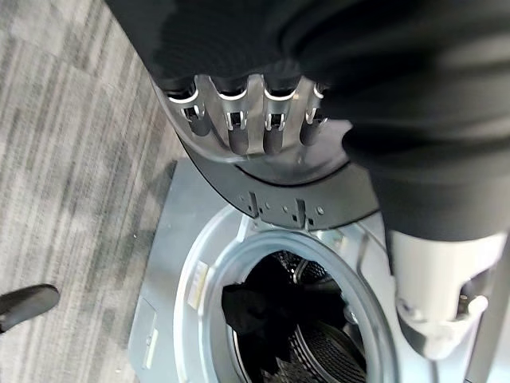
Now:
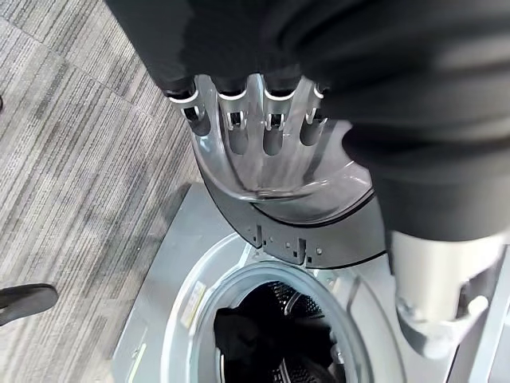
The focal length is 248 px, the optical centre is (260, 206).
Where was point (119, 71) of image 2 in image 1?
[75, 40]
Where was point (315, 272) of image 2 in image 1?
[318, 234]
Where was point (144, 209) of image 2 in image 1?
[132, 194]
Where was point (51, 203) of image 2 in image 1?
[30, 200]
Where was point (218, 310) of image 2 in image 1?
[224, 288]
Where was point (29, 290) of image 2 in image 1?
[27, 292]
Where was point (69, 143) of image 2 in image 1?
[35, 130]
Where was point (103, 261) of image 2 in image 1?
[99, 253]
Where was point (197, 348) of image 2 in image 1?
[207, 327]
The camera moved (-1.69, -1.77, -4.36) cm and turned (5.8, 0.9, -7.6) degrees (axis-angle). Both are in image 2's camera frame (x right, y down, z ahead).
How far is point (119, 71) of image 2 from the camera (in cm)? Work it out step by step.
Same point in image 1: (75, 40)
Lens distortion: small
Corrected for the turn = (75, 40) rotated by (-5.8, -0.9, 7.6) degrees = (102, 51)
Disparity in y = 51 − 71 = -20 px
Pixels from centre = 51 − 206 = -155 px
Depth = (focal length × move down − pixels from centre × move ahead) ÷ disparity = (248 × (-1.77) − (-155) × (-4.36)) ÷ (-20) = (-438.96 − 675.8) ÷ (-20) = -1114.76 ÷ (-20) = 55.7 cm
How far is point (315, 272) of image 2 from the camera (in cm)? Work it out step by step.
Same point in image 1: (318, 234)
Lens distortion: small
Corrected for the turn = (318, 234) rotated by (-5.8, -0.9, 7.6) degrees = (309, 267)
Disparity in x = 309 − 315 = -6 px, too small to triangulate
Depth by eye ≈ 40.5 cm
